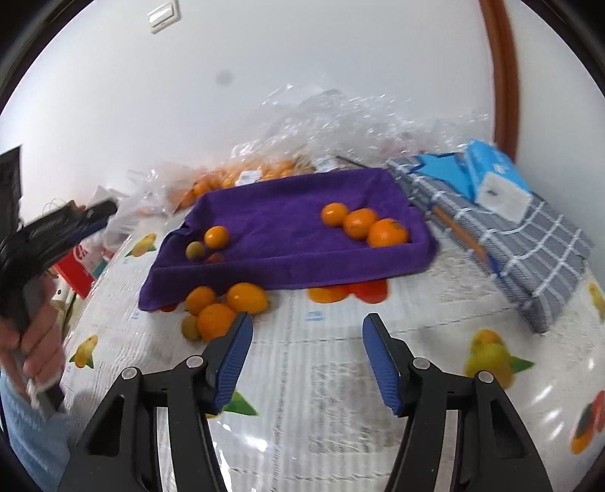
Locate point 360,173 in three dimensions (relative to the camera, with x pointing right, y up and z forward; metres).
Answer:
(0.086, 0.135, 0.352)

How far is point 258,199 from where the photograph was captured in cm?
38.6

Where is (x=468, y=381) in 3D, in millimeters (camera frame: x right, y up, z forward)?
(59, -46, 61)

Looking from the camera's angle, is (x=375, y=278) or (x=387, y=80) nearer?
(x=375, y=278)

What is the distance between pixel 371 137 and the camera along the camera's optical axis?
0.424m

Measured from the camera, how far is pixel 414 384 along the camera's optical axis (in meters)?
0.065

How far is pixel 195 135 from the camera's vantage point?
469mm

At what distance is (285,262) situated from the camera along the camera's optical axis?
22.3 centimetres

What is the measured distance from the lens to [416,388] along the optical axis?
63mm

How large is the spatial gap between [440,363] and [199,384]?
17.5cm

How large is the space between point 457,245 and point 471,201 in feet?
0.261

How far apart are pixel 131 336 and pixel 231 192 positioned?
28.7 centimetres

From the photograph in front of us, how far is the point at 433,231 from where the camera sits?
10.65 inches

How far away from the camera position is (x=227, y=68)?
1.199 ft

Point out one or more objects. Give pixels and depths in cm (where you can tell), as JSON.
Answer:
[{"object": "small red fruit", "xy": [216, 258]}, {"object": "blue tissue pack", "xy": [492, 178], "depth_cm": 21.9}, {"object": "folded grey checked cloth", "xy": [511, 242]}, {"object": "purple towel", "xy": [287, 227], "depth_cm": 31.9}, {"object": "small green fruit", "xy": [195, 250], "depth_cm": 29.0}, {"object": "tablecloth", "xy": [321, 379], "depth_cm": 16.6}]

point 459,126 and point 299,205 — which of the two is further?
point 459,126

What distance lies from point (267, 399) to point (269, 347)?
1.94 inches

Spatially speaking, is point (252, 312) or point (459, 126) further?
point (459, 126)
